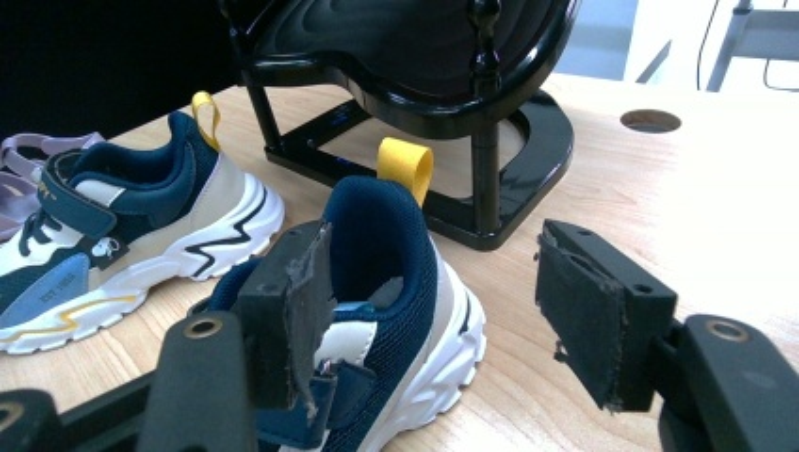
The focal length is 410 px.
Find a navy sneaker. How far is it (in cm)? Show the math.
Location: (151, 215)
Edges: (83, 150), (148, 291)
Span in pixels = sqrt((148 - 83)^2 + (291 - 150)^2) = 155 px
Physical span ≈ 10.2 cm
Distance from the camera = focal length * physical span / span in pixels = 410 * 10.2 / 155 = 27.0 cm
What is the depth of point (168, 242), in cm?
26.8
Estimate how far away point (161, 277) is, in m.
0.279
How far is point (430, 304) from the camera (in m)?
0.160
